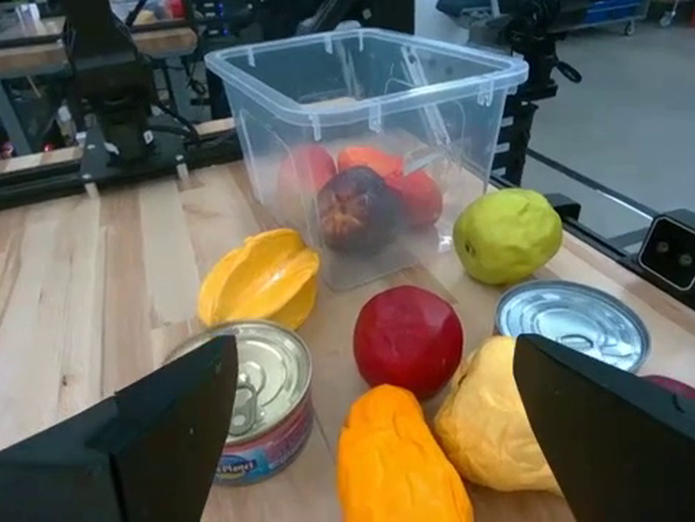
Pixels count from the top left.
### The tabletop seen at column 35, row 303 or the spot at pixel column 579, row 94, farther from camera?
the spot at pixel column 579, row 94

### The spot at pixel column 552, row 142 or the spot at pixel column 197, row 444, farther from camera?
the spot at pixel column 552, row 142

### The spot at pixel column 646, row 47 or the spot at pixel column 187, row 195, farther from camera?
the spot at pixel column 646, row 47

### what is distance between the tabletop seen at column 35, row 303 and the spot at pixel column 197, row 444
38.4 cm

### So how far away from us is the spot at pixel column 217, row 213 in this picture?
49.5 cm

